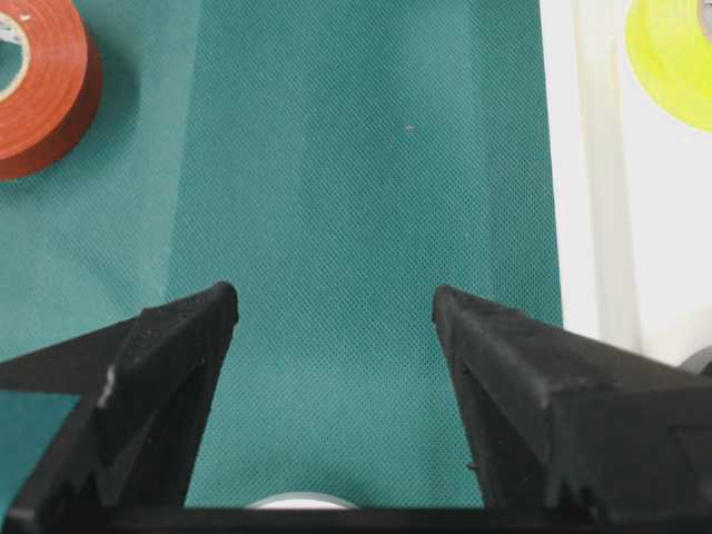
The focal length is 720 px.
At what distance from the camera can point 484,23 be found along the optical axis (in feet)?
0.90

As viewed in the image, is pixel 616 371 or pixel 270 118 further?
pixel 270 118

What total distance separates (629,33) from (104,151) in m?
0.20

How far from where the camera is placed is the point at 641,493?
79 mm

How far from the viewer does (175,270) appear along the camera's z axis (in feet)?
0.83

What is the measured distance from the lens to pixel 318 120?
0.27 metres

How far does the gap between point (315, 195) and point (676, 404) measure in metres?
0.19

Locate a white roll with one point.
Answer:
[292, 504]

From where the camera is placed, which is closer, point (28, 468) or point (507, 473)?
point (28, 468)

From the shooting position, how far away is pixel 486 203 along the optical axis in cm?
26.1

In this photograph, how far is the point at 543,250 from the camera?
0.26 m

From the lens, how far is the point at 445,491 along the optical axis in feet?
0.80

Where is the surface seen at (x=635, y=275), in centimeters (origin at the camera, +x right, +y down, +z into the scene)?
(10.0, -0.1, 25.5)

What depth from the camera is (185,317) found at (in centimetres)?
12.2

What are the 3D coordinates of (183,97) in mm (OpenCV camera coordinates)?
(-62, -66, 264)

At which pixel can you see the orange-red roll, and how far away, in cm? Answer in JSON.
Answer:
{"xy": [33, 78], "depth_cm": 24.3}

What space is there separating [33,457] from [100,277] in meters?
0.18

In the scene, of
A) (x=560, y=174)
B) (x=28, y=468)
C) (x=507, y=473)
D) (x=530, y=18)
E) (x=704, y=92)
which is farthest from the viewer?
(x=530, y=18)

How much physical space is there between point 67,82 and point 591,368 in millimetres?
209
